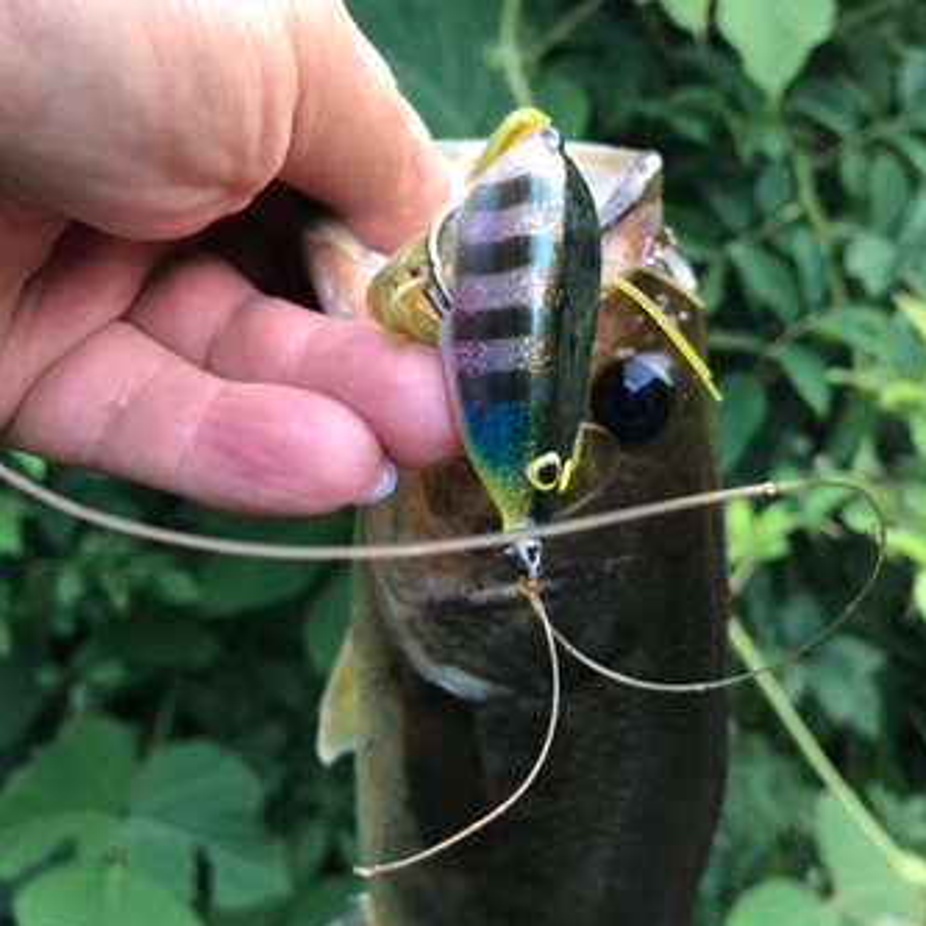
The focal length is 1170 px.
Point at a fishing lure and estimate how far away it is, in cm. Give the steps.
Location: (513, 315)
Edges: (507, 120), (524, 588)
Apparent size = √((524 - 507)² + (588 - 120)²) = 468 px
True size ≈ 6.6 cm
Depth = focal length × true size / apparent size = 1170 × 6.6 / 468 = 16.5 cm
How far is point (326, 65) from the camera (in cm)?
19.8
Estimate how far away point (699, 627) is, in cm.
25.3
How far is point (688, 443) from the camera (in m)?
0.236
